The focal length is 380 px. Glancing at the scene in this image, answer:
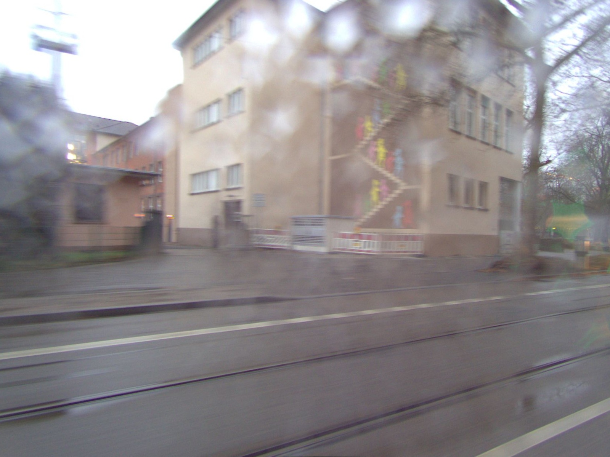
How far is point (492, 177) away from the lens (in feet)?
73.9

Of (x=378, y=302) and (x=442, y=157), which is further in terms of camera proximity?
(x=442, y=157)

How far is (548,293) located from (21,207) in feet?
46.0

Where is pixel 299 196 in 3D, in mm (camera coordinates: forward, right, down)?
(22696, -304, -1841)

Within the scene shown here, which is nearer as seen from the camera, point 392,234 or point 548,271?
point 548,271

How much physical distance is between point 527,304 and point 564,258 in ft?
27.2

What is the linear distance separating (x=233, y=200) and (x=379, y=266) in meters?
8.22

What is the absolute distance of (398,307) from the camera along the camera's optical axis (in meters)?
17.1

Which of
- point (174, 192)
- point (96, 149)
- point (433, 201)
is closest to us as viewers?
point (433, 201)

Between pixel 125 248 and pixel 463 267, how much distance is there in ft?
38.7

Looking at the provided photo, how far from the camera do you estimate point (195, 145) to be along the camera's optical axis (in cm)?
2505

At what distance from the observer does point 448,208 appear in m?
19.1

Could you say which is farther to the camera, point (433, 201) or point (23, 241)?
point (433, 201)

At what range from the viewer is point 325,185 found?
2329 cm

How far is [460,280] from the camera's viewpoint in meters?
10.5

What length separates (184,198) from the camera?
26557 millimetres

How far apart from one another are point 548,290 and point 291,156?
15.8 m

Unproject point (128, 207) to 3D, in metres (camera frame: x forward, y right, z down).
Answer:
(16.56, -7.58, -0.85)

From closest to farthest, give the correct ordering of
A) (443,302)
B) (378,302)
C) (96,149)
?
(443,302), (378,302), (96,149)

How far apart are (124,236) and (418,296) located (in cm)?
1327

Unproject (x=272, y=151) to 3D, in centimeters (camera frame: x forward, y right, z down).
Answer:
(2138, -184, -417)

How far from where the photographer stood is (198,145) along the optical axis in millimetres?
24878

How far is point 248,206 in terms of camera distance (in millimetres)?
20341
